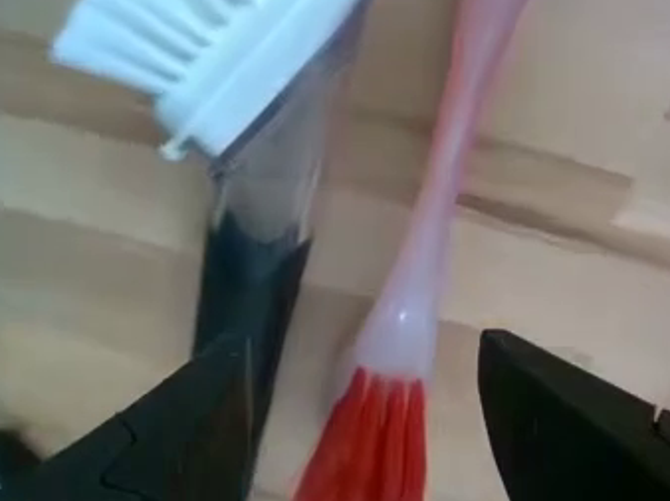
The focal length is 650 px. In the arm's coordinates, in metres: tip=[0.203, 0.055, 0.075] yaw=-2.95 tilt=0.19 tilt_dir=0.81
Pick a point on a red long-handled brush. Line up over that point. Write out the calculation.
Red long-handled brush: pixel (363, 486)
Spot straight below the gripper: (400, 191)
Offset right in the image ≈ -0.004 m
Offset up in the image ≈ -0.073 m
Image right, in the arm's axes = (cos(yaw), sin(yaw)) = (cos(-2.95), sin(-2.95)) = (-0.982, -0.190)
Image up, in the arm's axes = (-sin(yaw), cos(yaw)) = (0.190, -0.982)
Move = offset right * image right + offset up * image up = -0.004 * (-0.982, -0.190) + (-0.073) * (0.190, -0.982) = (-0.010, 0.072) m
New position = tip + move = (0.203, 0.055) + (-0.010, 0.072) = (0.193, 0.127) m
Distance to move = sqrt((-0.010)^2 + 0.072^2) = 0.073 m
Lined up before moving (within 0.02 m)? 0.073 >= 0.02, so no
